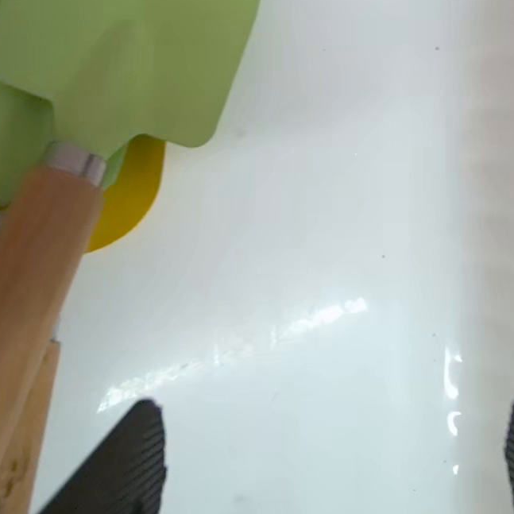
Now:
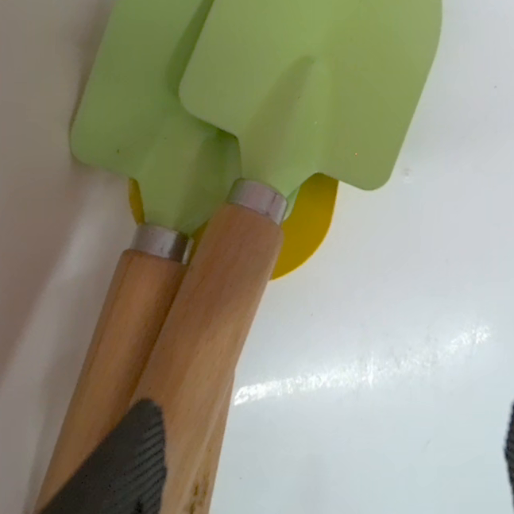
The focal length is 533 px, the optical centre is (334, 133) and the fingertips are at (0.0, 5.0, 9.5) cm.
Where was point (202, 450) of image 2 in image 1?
[13, 424]
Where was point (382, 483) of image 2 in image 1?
[230, 439]
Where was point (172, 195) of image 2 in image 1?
out of view
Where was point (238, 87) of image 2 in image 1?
[50, 51]
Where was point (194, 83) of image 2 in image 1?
out of view
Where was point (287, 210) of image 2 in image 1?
[109, 176]
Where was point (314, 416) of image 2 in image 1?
[154, 380]
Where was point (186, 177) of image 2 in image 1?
out of view
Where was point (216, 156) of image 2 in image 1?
[29, 123]
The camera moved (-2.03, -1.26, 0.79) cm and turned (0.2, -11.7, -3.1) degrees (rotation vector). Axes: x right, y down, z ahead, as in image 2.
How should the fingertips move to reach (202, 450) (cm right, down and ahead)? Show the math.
Same point in image 1: (13, 424)
Lens distortion: small
Corrected for the turn = (13, 424) rotated by (-0.2, 11.7, 3.1) degrees = (133, 385)
Disparity in x = 133 − 202 = -69 px
Pixels from centre = 133 − 334 = -201 px
Depth = (focal length × move right − pixels from centre × move ahead) / disparity = (533 × (-2.03) − (-201) × 0.79) / (-69) = (-1081.99 − (-158.79)) / (-69) = -923.2 / (-69) = 13.4 cm
Right of the camera ≈ -3.3 cm
Down from the camera ≈ 7.5 cm
Offset = (right, down, depth) − fingertips = (-3.3, 7.5, 13.4) − (0.0, 5.0, 9.5) = (-3.3, 2.5, 3.9) cm
Between the fingers? no
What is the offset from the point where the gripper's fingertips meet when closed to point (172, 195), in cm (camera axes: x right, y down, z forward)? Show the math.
Same point in image 1: out of view, so can't triangulate
Depth ≈ 15.9 cm
Right of the camera ≈ -4.8 cm
Down from the camera ≈ 1.7 cm
Offset = (right, down, depth) − fingertips = (-4.8, 1.7, 15.9) − (0.0, 5.0, 9.5) = (-4.8, -3.3, 6.4) cm
Between the fingers? no
